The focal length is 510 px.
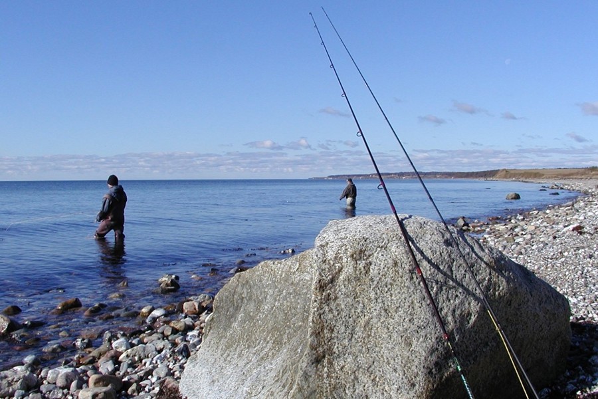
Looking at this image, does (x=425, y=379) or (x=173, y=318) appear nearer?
(x=425, y=379)

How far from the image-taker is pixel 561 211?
30594 mm

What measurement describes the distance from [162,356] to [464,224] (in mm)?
20807

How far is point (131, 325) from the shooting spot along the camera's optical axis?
34.2 feet

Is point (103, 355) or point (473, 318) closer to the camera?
point (473, 318)

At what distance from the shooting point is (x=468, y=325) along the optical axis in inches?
187

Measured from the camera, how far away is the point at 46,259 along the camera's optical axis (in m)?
18.1

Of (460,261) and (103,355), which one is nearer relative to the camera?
(460,261)

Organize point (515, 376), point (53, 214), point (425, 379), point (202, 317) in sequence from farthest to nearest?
1. point (53, 214)
2. point (202, 317)
3. point (515, 376)
4. point (425, 379)

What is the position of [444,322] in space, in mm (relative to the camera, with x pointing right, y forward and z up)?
(1315, 4625, -1111)

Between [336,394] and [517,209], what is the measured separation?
122ft

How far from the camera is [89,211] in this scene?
4138 cm

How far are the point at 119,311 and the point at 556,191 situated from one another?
64.8 meters

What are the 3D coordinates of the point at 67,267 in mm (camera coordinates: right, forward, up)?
(-7492, 16516, -2204)

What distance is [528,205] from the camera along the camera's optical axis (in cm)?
4266

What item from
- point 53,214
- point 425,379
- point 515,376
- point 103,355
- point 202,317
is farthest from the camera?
point 53,214

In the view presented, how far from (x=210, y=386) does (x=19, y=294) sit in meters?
9.65

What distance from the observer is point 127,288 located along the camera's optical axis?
44.6ft

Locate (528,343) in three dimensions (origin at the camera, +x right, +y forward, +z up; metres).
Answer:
(2.44, 5.42, -1.53)

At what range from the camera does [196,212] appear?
130ft

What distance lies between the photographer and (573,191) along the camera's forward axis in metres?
62.3

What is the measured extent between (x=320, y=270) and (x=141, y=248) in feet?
56.7

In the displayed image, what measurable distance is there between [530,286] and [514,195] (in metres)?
49.5
